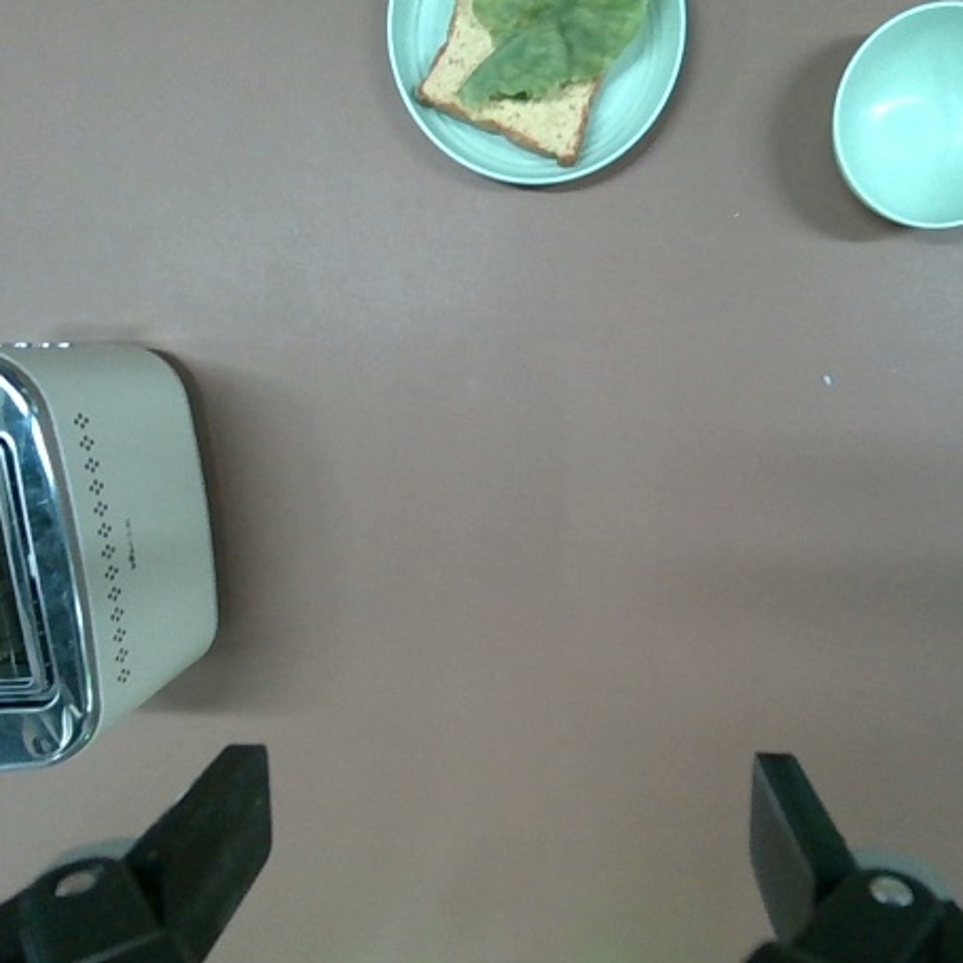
If I want the fingers aimed exactly at the toaster seen at 45,468, how do I shift them without going forward?
Answer: 0.276 meters to the left / 0.047 meters up
Along the gripper's pointing direction, how far is the fingertip plane from the toaster seen at 45,468?
Answer: 0.289 meters
